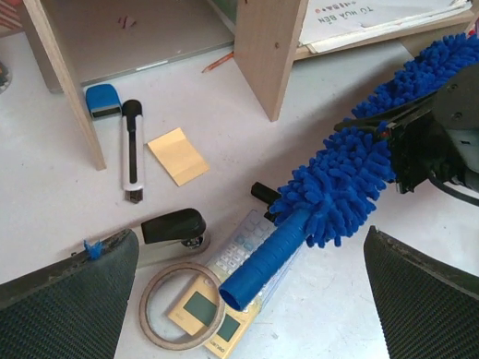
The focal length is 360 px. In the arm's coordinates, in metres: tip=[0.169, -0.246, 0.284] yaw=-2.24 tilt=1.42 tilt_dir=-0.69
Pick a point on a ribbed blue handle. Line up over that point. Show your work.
Ribbed blue handle: at (247, 281)
Spot straight below the gripper: (221, 342)
Gap right in the picture ≈ 0.011 m
Gap up in the picture ≈ 0.019 m
Picture right, in the arm's axes = (cos(yaw), sin(yaw)) = (cos(-2.24), sin(-2.24)) = (-0.620, -0.784)
Picture up, in the arm's axes = (-sin(yaw), cos(yaw)) = (0.784, -0.620)
Move = gap right × picture right + gap up × picture up = 0.011 × (-0.620, -0.784) + 0.019 × (0.784, -0.620) = (0.008, -0.020) m
Goal = tip + move = (0.169, -0.246) + (0.008, -0.020) = (0.177, -0.266) m
Length of the move = √(0.008² + (-0.020)²) = 0.022 m
Lined up already (within 0.02 m)? 0.022 ≥ 0.02, so no
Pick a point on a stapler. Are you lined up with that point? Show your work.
Stapler: at (175, 234)
Spot straight below the gripper: (221, 342)
Gap right in the picture ≈ -0.054 m
Gap up in the picture ≈ 0.101 m
Picture right, in the arm's axes = (cos(yaw), sin(yaw)) = (cos(-2.24), sin(-2.24)) = (-0.620, -0.784)
Picture up, in the arm's axes = (-sin(yaw), cos(yaw)) = (0.784, -0.620)
Move = gap right × picture right + gap up × picture up = -0.054 × (-0.620, -0.784) + 0.101 × (0.784, -0.620) = (0.113, -0.020) m
Goal = tip + move = (0.169, -0.246) + (0.113, -0.020) = (0.282, -0.266) m
Length of the move = √(0.113² + (-0.020)²) = 0.115 m
Lined up (within 0.02 m)? 0.115 ≥ 0.02, so no
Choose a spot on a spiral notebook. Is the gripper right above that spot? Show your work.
Spiral notebook: at (360, 6)
Spot straight below the gripper: (221, 342)
Gap right in the picture ≈ 0.160 m
Gap up in the picture ≈ 0.399 m
Picture right, in the arm's axes = (cos(yaw), sin(yaw)) = (cos(-2.24), sin(-2.24)) = (-0.620, -0.784)
Picture up, in the arm's axes = (-sin(yaw), cos(yaw)) = (0.784, -0.620)
Move = gap right × picture right + gap up × picture up = 0.160 × (-0.620, -0.784) + 0.399 × (0.784, -0.620) = (0.214, -0.373) m
Goal = tip + move = (0.169, -0.246) + (0.214, -0.373) = (0.383, -0.619) m
Length of the move = √(0.214² + (-0.373)²) = 0.430 m
Lined up (within 0.02 m)? 0.430 ≥ 0.02, so no
